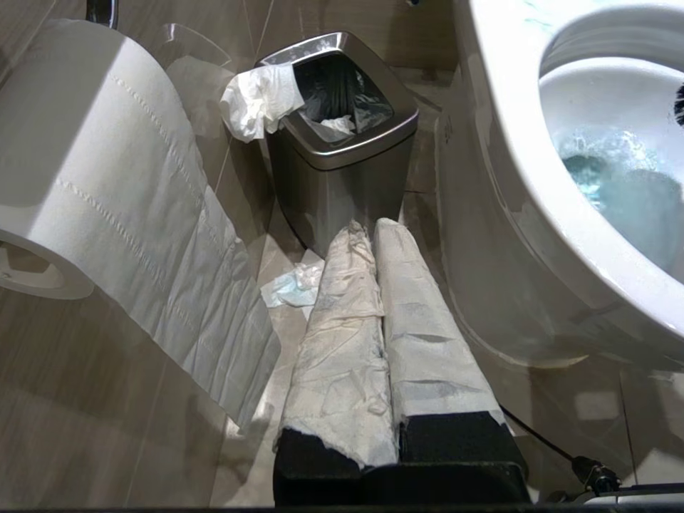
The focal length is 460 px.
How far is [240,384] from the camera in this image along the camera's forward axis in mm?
405

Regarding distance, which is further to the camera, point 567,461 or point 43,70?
point 567,461

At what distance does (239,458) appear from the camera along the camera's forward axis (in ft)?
2.24

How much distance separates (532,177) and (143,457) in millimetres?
462

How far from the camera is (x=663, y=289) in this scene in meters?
0.36

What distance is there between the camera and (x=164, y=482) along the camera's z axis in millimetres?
502

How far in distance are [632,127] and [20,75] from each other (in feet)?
2.32

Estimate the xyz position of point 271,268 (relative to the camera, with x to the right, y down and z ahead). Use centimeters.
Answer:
(-13.7, 2.3, 87.6)

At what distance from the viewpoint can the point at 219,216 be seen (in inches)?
11.98

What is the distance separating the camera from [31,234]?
0.491ft

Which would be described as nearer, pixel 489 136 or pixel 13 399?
pixel 13 399

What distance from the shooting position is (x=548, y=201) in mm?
407

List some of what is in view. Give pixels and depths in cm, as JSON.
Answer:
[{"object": "steel bin", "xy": [333, 142], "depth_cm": 62.2}]

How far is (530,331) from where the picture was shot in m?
0.71

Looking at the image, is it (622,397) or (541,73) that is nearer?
(541,73)

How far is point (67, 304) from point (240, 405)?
17.7cm

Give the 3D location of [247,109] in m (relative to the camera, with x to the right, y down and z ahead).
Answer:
(-0.130, -0.201, 0.624)

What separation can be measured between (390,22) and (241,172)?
65.0 centimetres
